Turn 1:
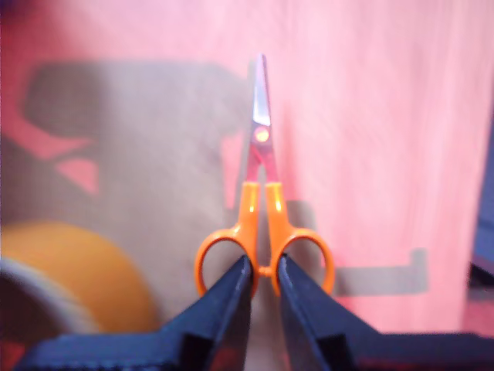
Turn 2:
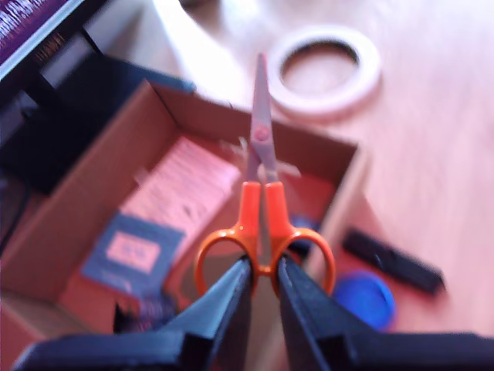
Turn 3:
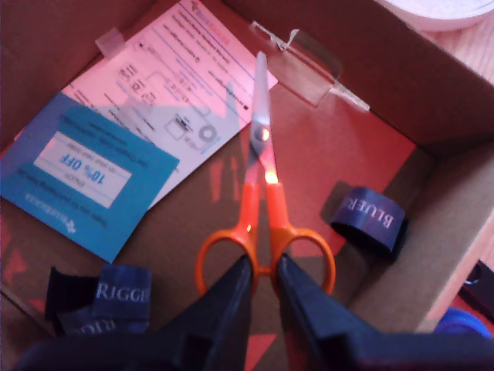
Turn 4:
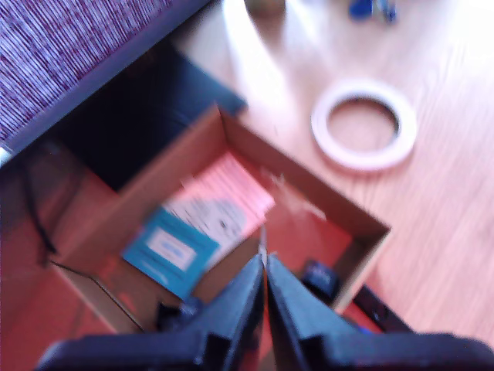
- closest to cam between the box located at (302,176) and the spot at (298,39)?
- The box located at (302,176)
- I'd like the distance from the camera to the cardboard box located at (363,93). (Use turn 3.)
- About 19.5 cm
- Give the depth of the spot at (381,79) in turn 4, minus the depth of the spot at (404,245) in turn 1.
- 28.5 cm
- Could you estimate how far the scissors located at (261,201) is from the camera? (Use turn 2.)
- About 13.1 cm
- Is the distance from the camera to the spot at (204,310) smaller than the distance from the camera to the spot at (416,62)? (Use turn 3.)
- Yes
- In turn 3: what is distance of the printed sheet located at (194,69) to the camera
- About 20.0 cm
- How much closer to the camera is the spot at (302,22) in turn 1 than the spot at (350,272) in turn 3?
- 4.2 cm
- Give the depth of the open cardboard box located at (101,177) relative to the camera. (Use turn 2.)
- About 29.7 cm
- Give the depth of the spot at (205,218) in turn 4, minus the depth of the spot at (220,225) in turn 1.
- 21.7 cm
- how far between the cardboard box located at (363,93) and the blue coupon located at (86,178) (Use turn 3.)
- About 15.6 cm
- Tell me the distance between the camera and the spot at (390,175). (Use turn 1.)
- About 14.7 cm
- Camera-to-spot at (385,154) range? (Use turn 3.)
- About 19.7 cm
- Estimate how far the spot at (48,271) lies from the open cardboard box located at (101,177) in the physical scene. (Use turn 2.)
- About 8.7 cm
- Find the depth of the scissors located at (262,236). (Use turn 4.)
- About 35.6 cm
